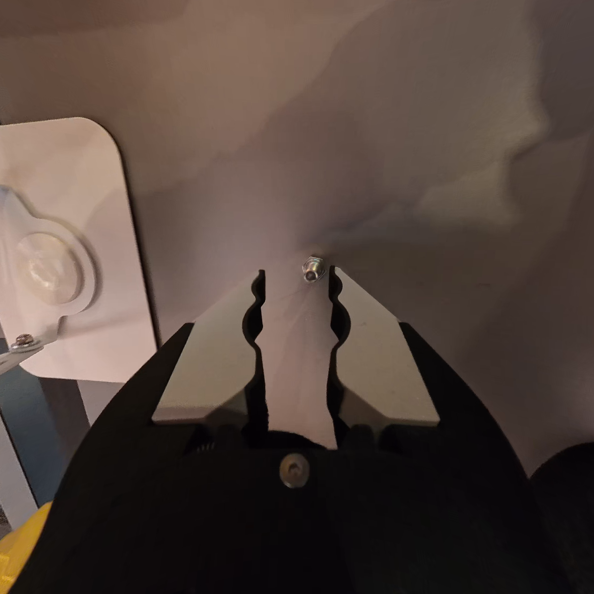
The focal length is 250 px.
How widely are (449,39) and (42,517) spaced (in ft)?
1.540

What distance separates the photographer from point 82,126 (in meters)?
0.188

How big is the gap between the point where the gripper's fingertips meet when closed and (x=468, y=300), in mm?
132

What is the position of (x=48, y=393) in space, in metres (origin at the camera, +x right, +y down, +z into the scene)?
(-0.270, 0.104, 0.271)

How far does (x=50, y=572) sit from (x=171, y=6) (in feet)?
0.876

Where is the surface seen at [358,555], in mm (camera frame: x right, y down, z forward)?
(10, 41, 39)

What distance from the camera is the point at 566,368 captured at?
185 millimetres

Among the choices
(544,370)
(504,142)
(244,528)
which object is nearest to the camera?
(244,528)

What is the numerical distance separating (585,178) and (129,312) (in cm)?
34.9

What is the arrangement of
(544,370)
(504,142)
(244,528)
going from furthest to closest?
(544,370) > (504,142) > (244,528)

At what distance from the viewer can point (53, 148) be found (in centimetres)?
19.5

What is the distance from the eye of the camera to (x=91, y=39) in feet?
0.572

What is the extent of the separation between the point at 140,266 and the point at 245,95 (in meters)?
0.154

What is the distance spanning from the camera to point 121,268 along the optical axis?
8.43 inches

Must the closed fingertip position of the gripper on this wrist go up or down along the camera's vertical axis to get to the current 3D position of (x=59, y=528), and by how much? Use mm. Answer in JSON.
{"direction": "down", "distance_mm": 57}

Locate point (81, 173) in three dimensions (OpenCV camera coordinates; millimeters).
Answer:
(-170, -98, 197)

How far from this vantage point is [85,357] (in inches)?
9.67

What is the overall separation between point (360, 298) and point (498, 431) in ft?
0.197

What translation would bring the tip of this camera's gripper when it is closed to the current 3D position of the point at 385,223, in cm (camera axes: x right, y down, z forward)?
(6.4, -3.7, 2.7)

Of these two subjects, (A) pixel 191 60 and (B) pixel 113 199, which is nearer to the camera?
(A) pixel 191 60

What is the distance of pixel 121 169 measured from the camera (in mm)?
192

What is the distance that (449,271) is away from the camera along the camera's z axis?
18.0 centimetres

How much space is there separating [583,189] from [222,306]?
0.228 m

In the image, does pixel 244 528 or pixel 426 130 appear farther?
pixel 426 130

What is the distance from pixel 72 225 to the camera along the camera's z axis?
0.688 ft

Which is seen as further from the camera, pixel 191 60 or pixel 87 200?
pixel 87 200

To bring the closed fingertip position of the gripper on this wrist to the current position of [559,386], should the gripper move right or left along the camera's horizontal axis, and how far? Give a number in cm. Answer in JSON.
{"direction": "right", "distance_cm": 19.9}
